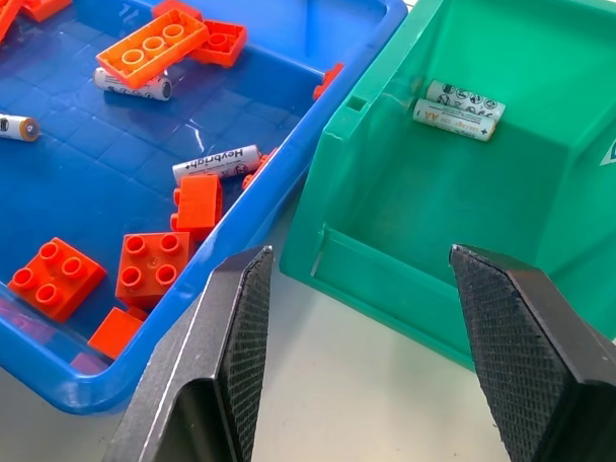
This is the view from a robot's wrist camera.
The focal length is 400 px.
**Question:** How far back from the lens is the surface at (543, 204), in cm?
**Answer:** 23.0

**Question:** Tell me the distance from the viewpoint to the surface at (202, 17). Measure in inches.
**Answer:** 10.2

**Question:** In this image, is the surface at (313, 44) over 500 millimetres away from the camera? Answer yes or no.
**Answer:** No.

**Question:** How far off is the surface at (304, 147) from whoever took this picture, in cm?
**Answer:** 17.1

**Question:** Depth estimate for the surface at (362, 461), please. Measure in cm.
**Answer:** 15.7

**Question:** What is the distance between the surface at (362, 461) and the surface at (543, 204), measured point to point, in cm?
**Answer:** 17.3

